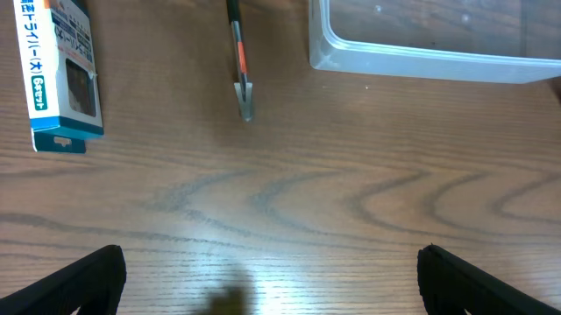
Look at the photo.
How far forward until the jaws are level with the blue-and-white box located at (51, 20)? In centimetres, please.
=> 17.9
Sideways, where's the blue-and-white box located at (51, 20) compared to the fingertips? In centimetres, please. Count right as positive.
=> -18.5
